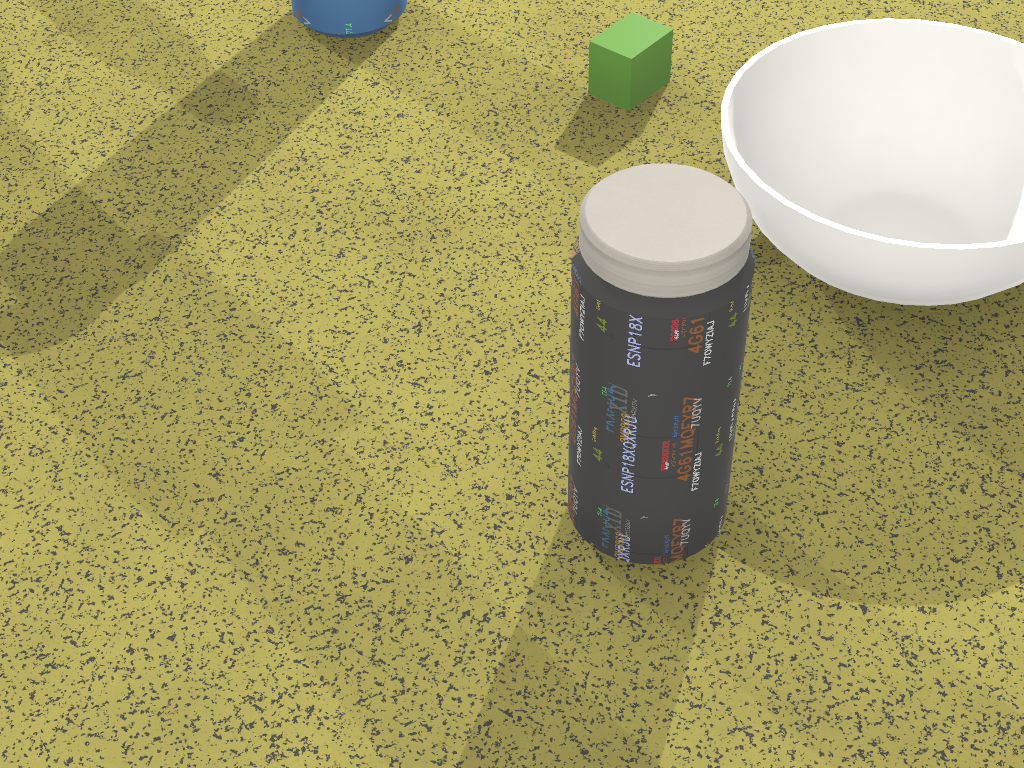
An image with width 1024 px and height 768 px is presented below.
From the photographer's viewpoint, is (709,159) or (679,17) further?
(679,17)

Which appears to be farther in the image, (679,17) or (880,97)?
(679,17)

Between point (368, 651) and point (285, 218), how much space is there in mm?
261

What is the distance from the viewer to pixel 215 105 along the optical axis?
0.835m

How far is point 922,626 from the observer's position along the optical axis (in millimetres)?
585

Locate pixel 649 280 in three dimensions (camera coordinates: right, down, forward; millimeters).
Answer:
(44, -33, 509)

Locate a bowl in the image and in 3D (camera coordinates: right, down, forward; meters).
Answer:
(886, 157), at (0.181, -0.109, 0.775)

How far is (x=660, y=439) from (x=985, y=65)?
31.5 centimetres

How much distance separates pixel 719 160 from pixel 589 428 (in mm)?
270

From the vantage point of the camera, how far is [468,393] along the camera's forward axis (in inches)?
26.65

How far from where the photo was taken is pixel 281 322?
711mm

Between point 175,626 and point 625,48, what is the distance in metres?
0.386

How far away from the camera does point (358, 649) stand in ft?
1.908

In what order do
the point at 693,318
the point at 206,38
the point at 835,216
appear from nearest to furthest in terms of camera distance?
the point at 693,318 < the point at 835,216 < the point at 206,38

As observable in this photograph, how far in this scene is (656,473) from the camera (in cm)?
56.6

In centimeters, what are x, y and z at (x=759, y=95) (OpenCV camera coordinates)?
(11.5, -13.4, 74.7)

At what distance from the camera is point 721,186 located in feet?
1.750

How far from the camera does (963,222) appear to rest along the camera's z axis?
0.749 metres
